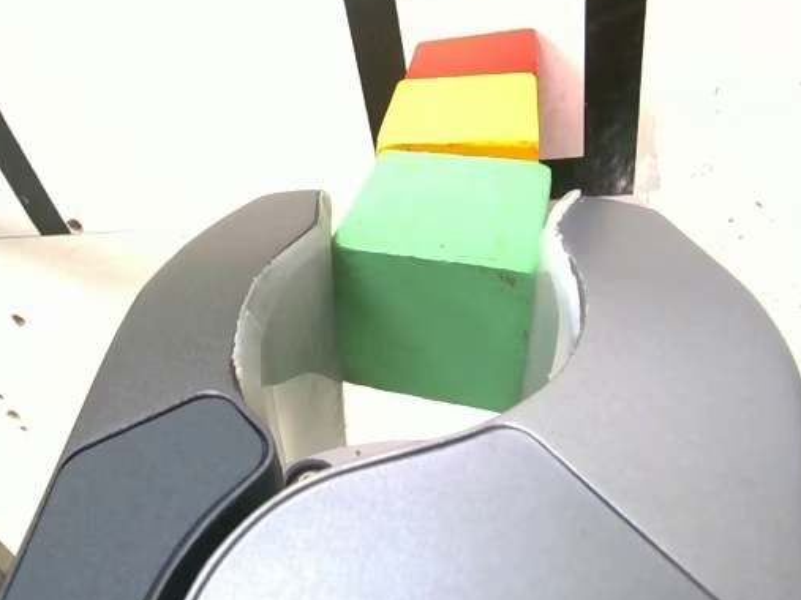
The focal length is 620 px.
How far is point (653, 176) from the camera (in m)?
0.230
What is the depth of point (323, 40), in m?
0.227
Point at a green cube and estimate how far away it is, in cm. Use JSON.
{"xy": [447, 313], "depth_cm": 11.0}
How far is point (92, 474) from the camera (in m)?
0.067
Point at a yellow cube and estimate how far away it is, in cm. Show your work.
Location: (485, 116)
Opposite edges: (386, 116), (537, 116)
Apparent size = 537 - 386 = 151 px
Real size ~ 4.0 cm
Distance from the camera = focal length * real size / apparent size = 620 * 4.0 / 151 = 16.4 cm
